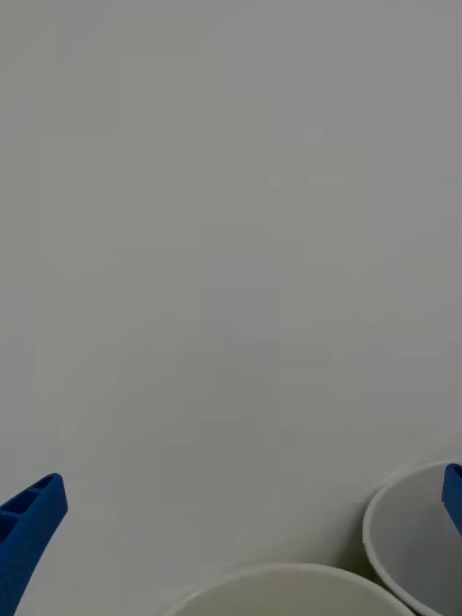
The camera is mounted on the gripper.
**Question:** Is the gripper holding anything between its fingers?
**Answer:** No, there is nothing held between the gripper's fingers.

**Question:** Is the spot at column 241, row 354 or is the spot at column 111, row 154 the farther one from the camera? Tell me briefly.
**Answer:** The spot at column 241, row 354 is deeper.

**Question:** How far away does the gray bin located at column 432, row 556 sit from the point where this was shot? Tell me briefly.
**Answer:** About 44.1 cm.

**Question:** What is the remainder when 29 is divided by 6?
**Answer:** Five

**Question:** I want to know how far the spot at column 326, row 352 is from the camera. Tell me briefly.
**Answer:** I'd say 39.3 cm.

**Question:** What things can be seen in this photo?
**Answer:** Two pale, round, open containers and the blue fingers of a gripper are in view.

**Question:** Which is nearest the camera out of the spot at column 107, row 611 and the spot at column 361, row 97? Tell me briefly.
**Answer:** The spot at column 107, row 611 is closer to the camera.

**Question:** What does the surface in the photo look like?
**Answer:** It is a plain, smooth, pale grey or white surface.

